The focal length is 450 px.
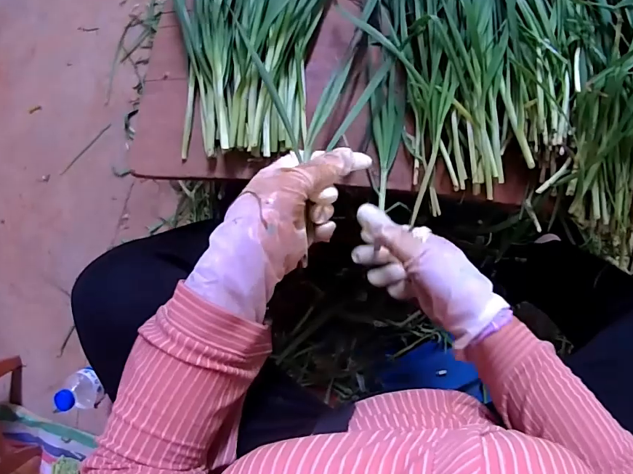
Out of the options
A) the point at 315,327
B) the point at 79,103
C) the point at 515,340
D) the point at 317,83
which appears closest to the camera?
the point at 515,340

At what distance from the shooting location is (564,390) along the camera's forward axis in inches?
11.85

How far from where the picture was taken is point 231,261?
30.4 cm

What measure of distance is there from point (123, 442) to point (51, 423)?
76.6cm

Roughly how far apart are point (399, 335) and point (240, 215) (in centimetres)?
40.1

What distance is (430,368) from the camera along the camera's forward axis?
0.59 metres

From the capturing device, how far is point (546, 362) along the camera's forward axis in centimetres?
31.6

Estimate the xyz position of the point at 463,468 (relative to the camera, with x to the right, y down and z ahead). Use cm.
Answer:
(7.5, 11.9, 20.0)

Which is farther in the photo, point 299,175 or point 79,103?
point 79,103

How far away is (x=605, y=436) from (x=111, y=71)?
102.0cm

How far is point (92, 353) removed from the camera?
344mm

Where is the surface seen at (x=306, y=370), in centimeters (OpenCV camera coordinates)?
(-2.0, 23.1, 75.2)

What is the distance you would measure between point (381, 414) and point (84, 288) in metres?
0.28

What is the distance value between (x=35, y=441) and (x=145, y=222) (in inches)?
22.37

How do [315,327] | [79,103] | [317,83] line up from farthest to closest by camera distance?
[79,103] > [315,327] > [317,83]

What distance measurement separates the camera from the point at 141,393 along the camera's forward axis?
0.942 ft

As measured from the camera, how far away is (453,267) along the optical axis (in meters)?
0.37

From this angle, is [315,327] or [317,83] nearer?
[317,83]

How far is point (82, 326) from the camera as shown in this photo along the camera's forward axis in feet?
1.13

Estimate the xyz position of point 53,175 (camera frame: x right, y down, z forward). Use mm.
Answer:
(-563, -149, 830)

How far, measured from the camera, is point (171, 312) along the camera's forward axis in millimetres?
303

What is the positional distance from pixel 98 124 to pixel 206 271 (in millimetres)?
696
